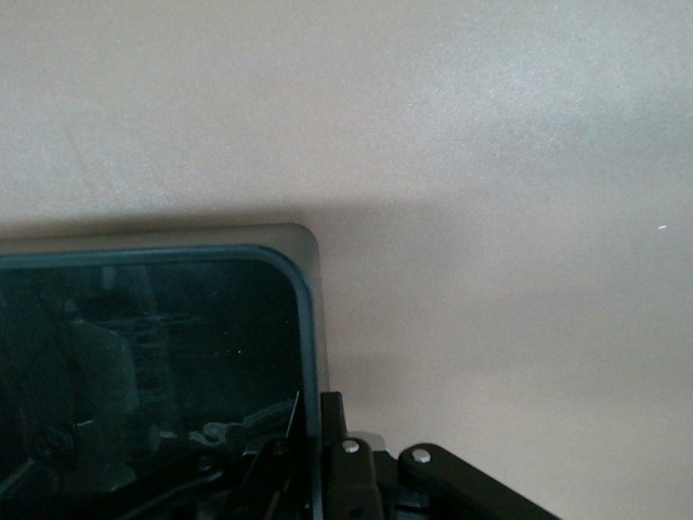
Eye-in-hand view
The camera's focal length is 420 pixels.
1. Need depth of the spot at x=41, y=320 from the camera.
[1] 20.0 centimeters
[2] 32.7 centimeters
1
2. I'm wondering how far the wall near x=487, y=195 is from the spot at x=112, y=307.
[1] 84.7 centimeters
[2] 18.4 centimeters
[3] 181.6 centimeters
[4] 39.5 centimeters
2
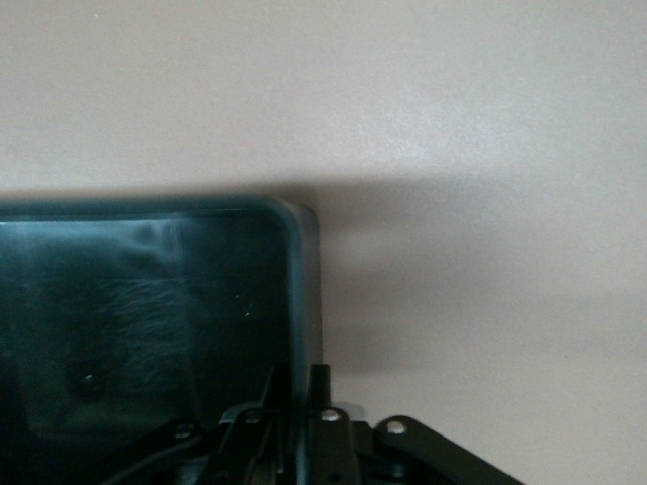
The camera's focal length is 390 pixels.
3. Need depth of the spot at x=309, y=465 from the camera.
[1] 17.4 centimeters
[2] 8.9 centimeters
2
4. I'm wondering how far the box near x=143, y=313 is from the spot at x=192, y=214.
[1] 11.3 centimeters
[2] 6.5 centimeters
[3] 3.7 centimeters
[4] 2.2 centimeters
2
